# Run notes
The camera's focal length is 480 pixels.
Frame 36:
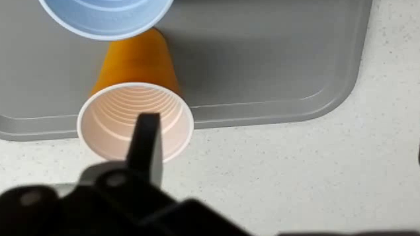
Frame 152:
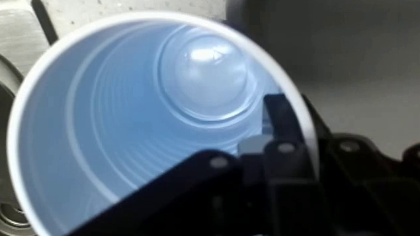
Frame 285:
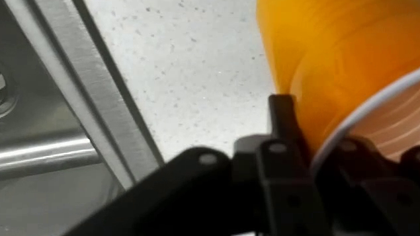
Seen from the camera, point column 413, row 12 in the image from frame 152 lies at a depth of 11 inches.
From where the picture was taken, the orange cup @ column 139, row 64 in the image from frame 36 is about 16 inches away.
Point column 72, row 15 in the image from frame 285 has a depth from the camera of 12 inches.
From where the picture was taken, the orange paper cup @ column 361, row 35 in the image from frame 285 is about 6 inches away.
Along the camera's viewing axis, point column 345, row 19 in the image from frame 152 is 11 inches out.
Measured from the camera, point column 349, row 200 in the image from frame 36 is 26 inches away.
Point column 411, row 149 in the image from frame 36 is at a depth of 24 inches.
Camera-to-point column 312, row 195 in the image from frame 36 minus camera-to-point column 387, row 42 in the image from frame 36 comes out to 6 inches.
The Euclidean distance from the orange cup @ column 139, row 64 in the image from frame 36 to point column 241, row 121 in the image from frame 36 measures 7 inches.
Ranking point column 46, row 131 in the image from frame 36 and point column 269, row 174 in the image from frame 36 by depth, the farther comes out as point column 269, row 174 in the image from frame 36.
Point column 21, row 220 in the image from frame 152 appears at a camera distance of 25 inches.
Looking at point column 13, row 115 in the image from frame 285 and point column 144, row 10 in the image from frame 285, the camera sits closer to point column 144, row 10 in the image from frame 285.
